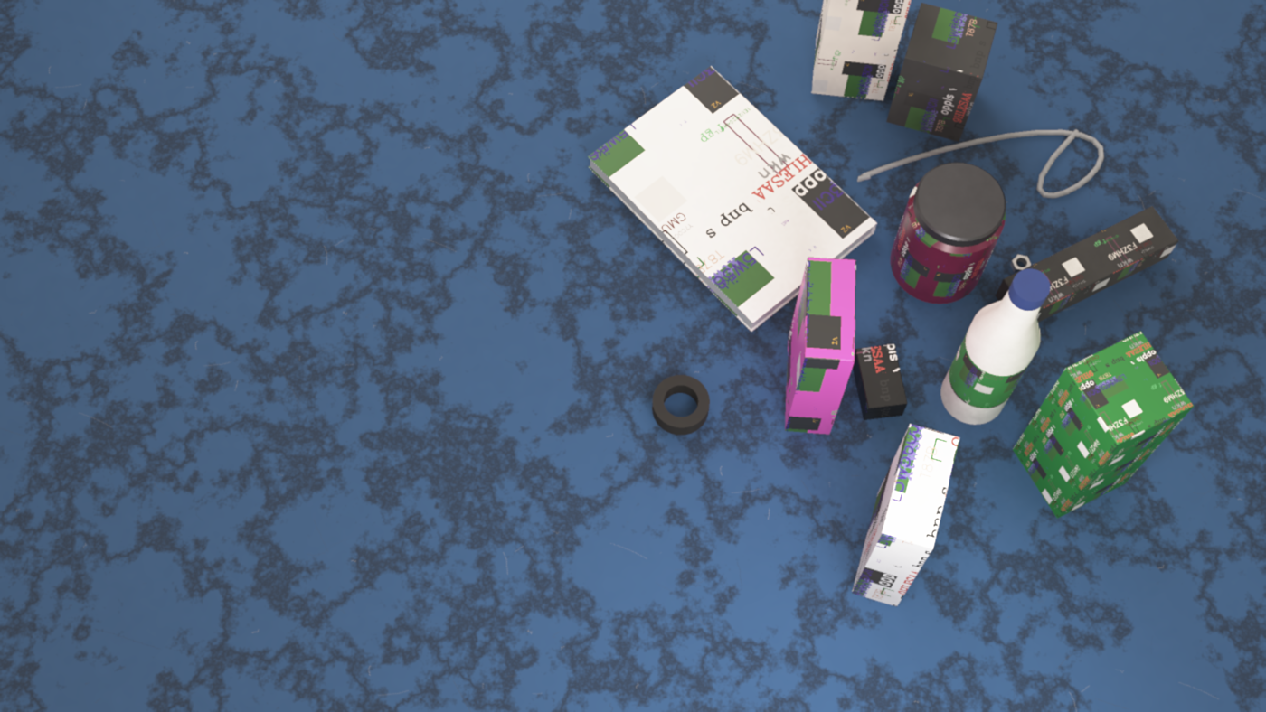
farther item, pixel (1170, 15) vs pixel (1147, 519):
pixel (1170, 15)
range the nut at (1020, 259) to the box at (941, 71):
0.20 m
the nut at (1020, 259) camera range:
1.54 m
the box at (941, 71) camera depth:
1.50 m
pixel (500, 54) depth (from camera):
1.63 m
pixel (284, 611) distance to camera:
1.39 m
